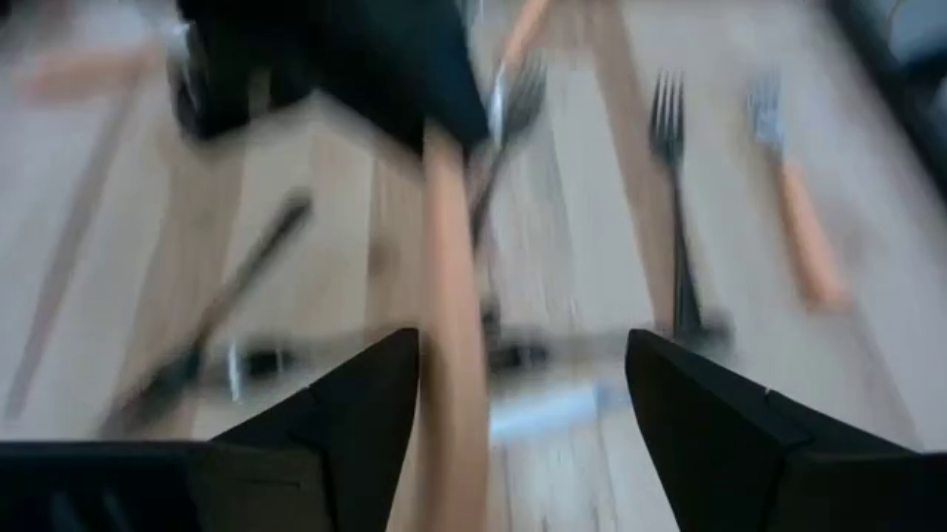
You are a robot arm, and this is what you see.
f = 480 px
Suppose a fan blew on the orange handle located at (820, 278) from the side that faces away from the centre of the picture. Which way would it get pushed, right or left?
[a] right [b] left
[b] left

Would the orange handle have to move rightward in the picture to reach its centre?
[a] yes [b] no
[b] no

